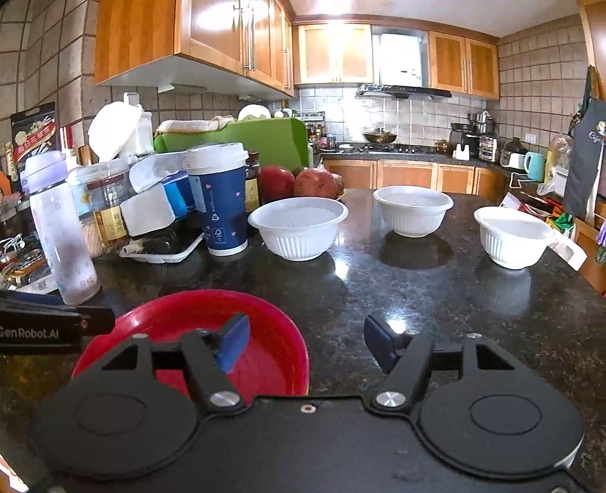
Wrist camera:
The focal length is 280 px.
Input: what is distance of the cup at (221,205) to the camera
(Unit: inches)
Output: approximately 13.5 inches
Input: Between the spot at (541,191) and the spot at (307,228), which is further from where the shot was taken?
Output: the spot at (541,191)
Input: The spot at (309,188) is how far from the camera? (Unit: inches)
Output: approximately 18.9 inches
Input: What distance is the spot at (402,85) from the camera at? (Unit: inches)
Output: approximately 89.2 inches
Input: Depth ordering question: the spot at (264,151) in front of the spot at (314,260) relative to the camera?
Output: nope
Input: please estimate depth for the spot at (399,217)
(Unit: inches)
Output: approximately 14.9 inches
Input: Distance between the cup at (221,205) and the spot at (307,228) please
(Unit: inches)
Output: approximately 4.7 inches
